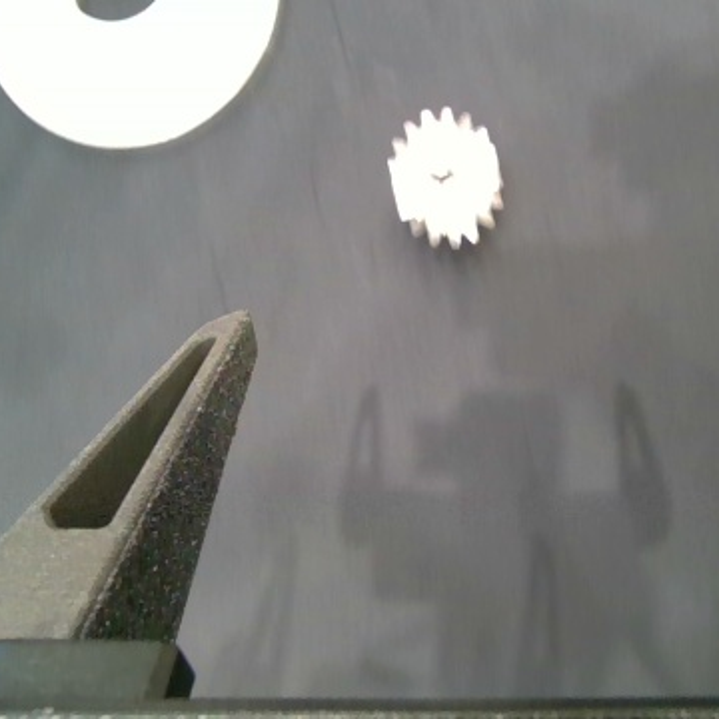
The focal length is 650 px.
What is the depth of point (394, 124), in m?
0.272
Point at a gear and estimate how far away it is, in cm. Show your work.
Pixel: (444, 162)
Edges: (435, 116), (459, 248)
Size in the image = √((459 − 435)² + (248 − 116)²) = 134 px
Real size ≈ 5.5 cm
Distance = focal length × real size / size in the image = 650 × 5.5 / 134 = 26.7 cm
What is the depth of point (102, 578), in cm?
7.0
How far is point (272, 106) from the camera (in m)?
0.278
